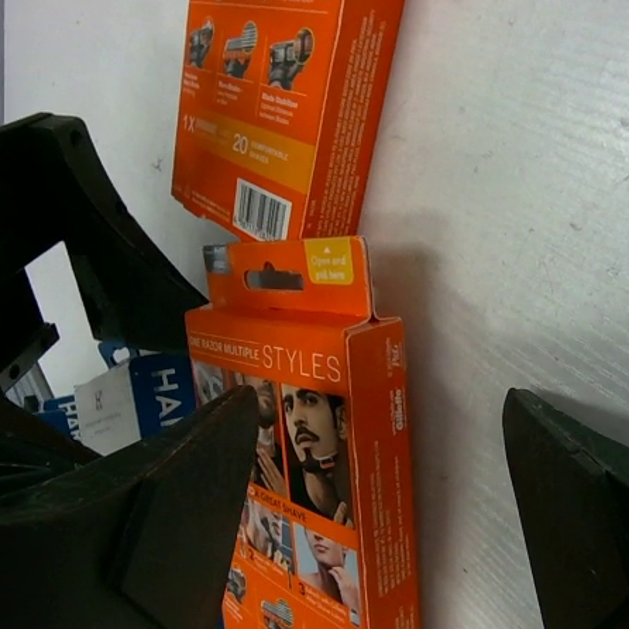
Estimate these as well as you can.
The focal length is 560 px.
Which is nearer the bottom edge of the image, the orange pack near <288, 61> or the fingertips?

the fingertips

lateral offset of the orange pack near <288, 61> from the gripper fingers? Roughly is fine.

left 0.03 m

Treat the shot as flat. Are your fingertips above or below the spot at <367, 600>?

above

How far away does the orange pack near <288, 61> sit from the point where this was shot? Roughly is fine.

0.17 m

